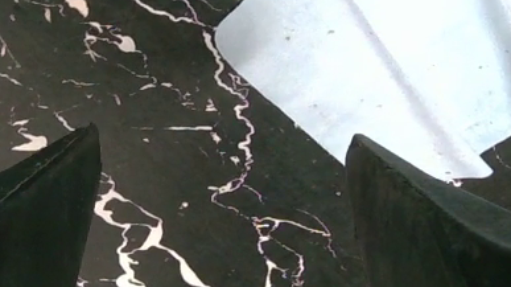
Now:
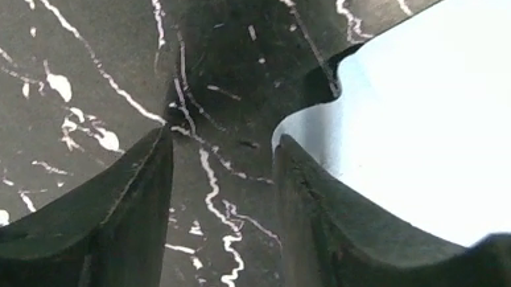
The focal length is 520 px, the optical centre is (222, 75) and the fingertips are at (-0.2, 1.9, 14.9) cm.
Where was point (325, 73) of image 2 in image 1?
out of view
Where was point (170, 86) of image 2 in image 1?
out of view
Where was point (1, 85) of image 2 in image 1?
[25, 15]
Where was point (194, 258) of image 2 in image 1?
[213, 133]
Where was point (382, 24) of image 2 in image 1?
out of view
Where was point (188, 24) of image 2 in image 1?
out of view
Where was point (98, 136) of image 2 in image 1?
[117, 42]
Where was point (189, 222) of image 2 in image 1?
[204, 102]
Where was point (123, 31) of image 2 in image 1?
out of view
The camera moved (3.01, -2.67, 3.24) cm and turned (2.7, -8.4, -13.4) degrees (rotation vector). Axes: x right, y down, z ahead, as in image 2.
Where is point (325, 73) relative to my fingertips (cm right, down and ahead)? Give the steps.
Same point in image 1: out of view, so can't triangulate
Depth ≈ 14.0 cm
Right of the camera = (x − centre x) × depth / focal length = (325 − 222) × 14.0 / 520 = 2.8 cm
Down from the camera = (y − centre y) × depth / focal length = (73 − 75) × 14.0 / 520 = -0.1 cm
From the fingertips = (right, down, depth) − fingertips = (2.8, -0.1, 14.0) − (-0.2, 1.9, 14.9) = (3.0, -2.0, -0.9) cm
Between the fingers? no
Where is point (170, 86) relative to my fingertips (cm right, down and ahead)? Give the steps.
Same point in image 1: out of view, so can't triangulate
Depth ≈ 14.7 cm
Right of the camera = (x − centre x) × depth / focal length = (170 − 222) × 14.7 / 520 = -1.5 cm
Down from the camera = (y − centre y) × depth / focal length = (86 − 75) × 14.7 / 520 = 0.3 cm
From the fingertips = (right, down, depth) − fingertips = (-1.5, 0.3, 14.7) − (-0.2, 1.9, 14.9) = (-1.3, -1.6, -0.2) cm
Between the fingers? maybe
